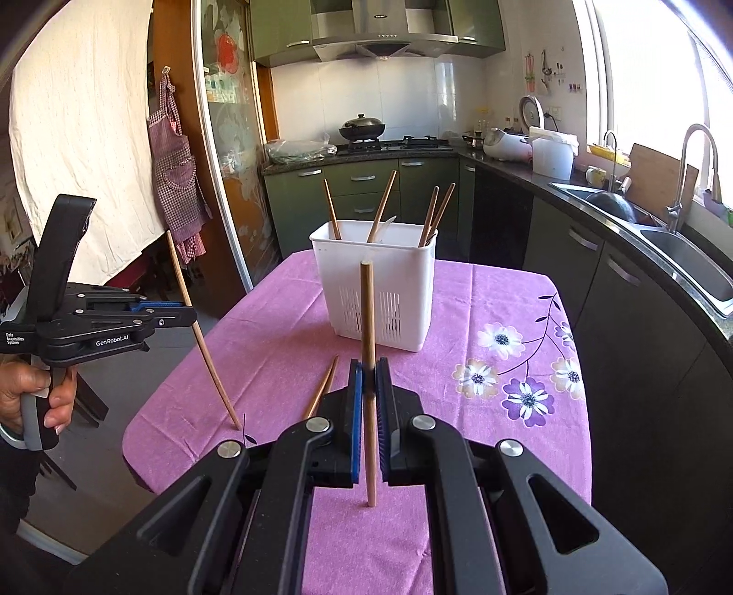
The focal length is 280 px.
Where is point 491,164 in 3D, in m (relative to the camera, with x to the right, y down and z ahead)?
(0.636, -0.686, 1.184)

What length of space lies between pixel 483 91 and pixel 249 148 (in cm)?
189.1

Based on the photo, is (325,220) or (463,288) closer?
(463,288)

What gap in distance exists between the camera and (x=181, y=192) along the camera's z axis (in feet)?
3.529

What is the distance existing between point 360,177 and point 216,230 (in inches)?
36.93

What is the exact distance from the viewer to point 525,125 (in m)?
1.216

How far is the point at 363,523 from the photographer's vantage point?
0.663 feet

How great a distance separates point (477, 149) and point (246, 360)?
193.8cm

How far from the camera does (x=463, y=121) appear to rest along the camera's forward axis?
187.0 cm

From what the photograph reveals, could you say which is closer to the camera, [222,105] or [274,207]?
[222,105]

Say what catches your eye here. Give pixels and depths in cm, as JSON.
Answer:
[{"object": "dark wok", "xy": [361, 125], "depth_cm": 160.1}]

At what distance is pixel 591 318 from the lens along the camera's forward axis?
62.2cm

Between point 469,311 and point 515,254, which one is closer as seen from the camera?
point 469,311

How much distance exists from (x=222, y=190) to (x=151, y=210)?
381 millimetres

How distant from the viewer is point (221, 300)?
1.568m

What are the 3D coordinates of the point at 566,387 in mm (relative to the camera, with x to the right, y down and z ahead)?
(263, 111, 284)

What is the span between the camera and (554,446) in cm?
22.9

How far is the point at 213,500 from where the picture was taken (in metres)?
0.047
